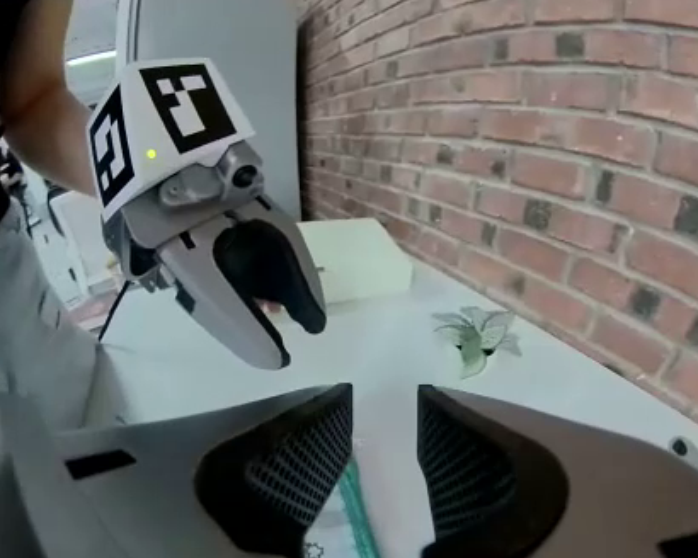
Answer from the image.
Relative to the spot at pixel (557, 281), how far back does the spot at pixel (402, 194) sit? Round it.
25 cm
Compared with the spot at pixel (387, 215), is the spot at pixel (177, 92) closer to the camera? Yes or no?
yes
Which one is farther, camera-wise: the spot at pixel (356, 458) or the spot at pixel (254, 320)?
the spot at pixel (356, 458)
